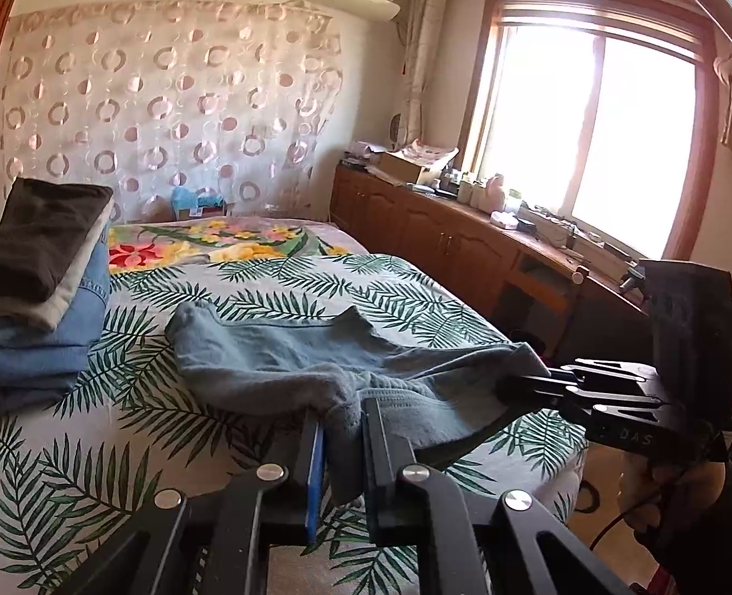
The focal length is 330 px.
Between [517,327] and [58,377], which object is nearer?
[58,377]

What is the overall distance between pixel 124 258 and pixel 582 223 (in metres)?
2.124

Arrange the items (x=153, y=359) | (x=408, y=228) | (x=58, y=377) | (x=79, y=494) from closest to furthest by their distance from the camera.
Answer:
(x=79, y=494) < (x=58, y=377) < (x=153, y=359) < (x=408, y=228)

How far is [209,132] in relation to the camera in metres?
1.745

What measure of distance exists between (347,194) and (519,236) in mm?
1302

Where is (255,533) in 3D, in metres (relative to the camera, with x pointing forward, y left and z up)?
(0.050, 0.021, -0.045)

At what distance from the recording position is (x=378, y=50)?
6.668 feet

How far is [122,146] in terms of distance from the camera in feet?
4.735

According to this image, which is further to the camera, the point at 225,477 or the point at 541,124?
the point at 541,124

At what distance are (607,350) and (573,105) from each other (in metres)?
1.589

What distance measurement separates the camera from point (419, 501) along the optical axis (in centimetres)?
6.4

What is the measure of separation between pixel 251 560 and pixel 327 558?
0.545 ft

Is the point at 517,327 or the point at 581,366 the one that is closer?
the point at 581,366

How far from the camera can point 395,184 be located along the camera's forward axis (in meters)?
1.943

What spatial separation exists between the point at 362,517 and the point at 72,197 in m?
0.437

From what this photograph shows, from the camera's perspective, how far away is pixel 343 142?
2306mm

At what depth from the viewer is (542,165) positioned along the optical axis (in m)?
1.710

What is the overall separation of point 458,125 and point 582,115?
33.13 inches

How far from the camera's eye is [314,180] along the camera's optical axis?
2322mm

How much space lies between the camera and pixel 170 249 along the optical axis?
1.072m

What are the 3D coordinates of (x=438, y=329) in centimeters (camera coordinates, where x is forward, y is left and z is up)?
(45.0, -9.9, -4.3)

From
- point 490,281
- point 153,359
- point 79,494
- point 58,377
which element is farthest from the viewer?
point 490,281

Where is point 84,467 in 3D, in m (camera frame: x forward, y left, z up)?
(0.155, 0.206, -0.120)
